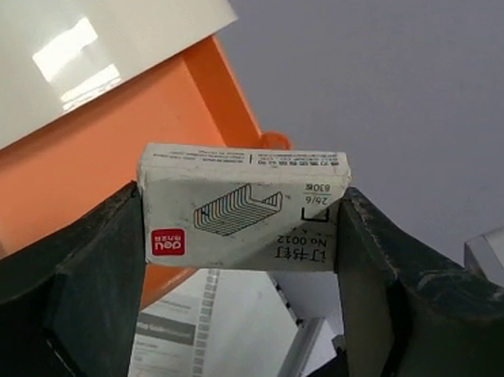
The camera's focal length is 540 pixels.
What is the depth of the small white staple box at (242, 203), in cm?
14.3
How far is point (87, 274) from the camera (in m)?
0.095
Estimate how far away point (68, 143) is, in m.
0.257
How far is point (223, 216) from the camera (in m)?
0.136
